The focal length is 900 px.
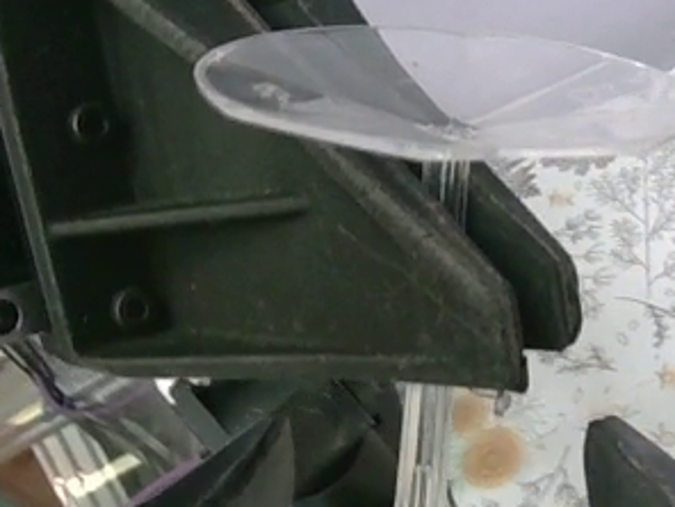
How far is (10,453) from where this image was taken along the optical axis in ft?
2.62

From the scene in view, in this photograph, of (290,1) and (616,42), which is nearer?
(290,1)

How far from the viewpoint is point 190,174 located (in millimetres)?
139

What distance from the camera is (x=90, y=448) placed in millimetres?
765

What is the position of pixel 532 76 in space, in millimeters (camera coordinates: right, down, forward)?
(27, -25, 124)

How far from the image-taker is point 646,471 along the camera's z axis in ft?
0.36

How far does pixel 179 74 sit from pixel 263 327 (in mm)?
39

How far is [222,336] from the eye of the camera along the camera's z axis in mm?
141

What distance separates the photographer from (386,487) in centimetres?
48.2

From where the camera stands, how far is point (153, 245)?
148 millimetres

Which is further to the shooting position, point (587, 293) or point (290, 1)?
point (587, 293)

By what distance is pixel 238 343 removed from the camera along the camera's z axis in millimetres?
138

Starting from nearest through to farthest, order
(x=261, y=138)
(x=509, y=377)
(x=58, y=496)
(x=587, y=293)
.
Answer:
(x=509, y=377), (x=261, y=138), (x=587, y=293), (x=58, y=496)

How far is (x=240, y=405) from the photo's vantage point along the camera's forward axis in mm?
426

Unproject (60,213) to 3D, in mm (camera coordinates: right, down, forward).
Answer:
(-43, -6, 145)

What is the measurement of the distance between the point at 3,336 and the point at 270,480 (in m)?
0.05

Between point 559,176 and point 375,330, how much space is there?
1.818ft

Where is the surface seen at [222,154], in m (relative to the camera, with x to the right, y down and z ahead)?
(-0.016, -0.014, 0.132)

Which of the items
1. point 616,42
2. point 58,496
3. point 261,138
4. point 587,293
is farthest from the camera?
point 58,496

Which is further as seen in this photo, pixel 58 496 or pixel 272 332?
pixel 58 496

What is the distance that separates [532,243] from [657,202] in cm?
50.4
